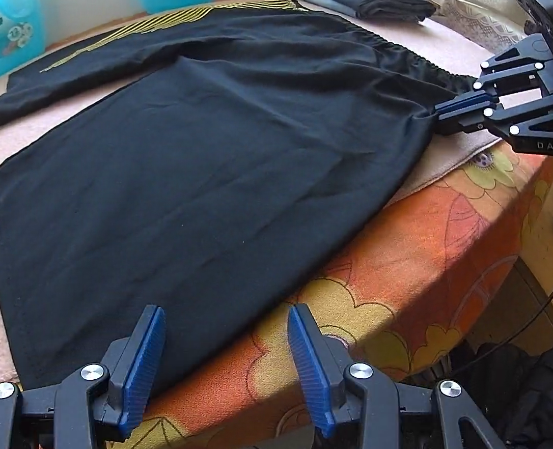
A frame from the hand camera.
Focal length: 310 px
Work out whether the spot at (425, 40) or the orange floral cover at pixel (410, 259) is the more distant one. The spot at (425, 40)
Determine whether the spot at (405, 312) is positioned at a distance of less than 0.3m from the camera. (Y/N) Y
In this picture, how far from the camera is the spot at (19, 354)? 10cm
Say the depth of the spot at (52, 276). 12cm
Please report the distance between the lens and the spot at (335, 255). 15cm
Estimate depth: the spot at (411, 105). 24cm
